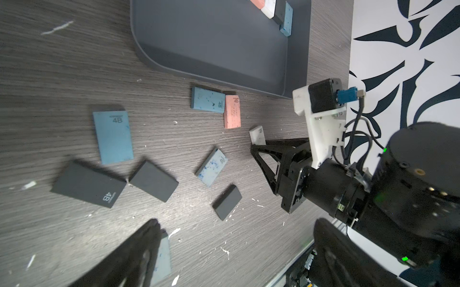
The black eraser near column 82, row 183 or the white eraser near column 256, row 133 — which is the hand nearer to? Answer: the black eraser
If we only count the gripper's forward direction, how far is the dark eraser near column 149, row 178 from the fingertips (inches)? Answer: 2.7 inches
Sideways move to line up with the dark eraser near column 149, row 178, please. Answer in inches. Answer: 3.5 inches to the left
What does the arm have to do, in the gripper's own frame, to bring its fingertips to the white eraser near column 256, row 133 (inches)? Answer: 1.5 inches to the right / 1.1 inches down / 7.2 inches forward
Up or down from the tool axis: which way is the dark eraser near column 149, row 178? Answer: down
